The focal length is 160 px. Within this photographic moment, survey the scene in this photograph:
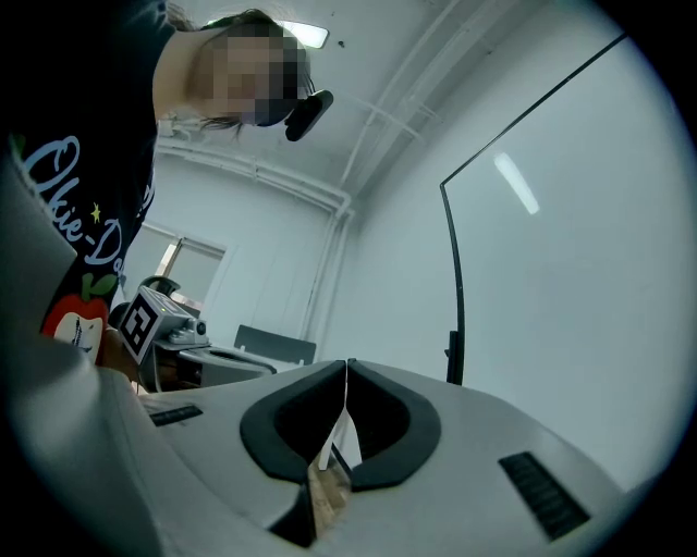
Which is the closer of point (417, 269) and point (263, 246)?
point (417, 269)

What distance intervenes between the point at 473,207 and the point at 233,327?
2.100 metres

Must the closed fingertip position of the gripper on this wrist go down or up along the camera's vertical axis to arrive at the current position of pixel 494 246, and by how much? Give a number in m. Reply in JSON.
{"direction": "up", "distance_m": 0.189}

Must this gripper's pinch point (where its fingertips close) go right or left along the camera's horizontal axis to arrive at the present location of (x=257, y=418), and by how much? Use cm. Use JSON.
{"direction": "left", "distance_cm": 3.0}

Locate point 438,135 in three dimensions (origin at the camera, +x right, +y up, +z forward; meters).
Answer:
(0.818, 1.307, 1.107)

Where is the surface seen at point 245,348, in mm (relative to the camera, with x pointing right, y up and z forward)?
(-948, -650, 1301)

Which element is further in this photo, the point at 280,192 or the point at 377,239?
the point at 280,192

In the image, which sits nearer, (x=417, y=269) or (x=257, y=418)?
(x=257, y=418)

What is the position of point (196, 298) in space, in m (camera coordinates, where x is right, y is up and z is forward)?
(-1.607, -0.216, 1.365)

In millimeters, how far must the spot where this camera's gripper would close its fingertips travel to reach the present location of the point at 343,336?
1705

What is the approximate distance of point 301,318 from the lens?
1.677 metres

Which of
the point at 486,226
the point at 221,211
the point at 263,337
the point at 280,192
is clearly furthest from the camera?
the point at 280,192

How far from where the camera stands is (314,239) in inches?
78.74

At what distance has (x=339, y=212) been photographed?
6.788ft

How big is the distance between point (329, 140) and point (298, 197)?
89.1 centimetres

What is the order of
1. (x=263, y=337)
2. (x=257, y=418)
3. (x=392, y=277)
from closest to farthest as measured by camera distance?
(x=257, y=418) < (x=392, y=277) < (x=263, y=337)

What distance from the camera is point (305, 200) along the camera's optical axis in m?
2.123

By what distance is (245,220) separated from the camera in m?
1.734

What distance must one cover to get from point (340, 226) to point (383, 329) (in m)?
1.581

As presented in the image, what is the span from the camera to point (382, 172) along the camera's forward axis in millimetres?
2125

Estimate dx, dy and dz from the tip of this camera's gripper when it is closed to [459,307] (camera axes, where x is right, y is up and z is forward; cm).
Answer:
(28.9, -2.2, 26.5)

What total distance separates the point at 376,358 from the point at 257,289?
1.333 metres

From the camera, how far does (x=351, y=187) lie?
2248 millimetres

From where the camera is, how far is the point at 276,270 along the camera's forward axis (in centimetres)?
172.2

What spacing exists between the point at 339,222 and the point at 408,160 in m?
1.194

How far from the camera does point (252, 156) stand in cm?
153.4

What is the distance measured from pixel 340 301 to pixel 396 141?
2150mm
